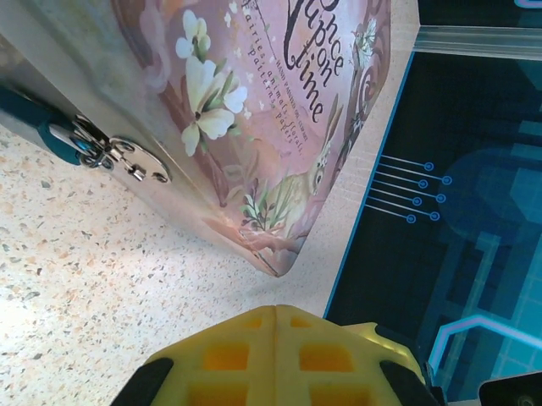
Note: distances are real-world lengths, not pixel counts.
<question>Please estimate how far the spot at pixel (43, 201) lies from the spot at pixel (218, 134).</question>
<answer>about 9.9 centimetres</answer>
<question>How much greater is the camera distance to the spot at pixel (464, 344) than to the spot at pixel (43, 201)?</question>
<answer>about 44.1 centimetres</answer>
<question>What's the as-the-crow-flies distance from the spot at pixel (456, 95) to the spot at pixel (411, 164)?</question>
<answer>about 15.9 centimetres</answer>
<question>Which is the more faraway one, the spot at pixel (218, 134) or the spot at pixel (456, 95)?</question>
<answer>the spot at pixel (456, 95)</answer>
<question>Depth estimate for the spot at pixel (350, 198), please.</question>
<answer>about 56.2 centimetres</answer>
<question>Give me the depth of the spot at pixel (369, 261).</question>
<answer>about 68.2 centimetres</answer>
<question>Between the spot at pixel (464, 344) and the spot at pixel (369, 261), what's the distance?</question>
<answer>about 21.8 centimetres</answer>
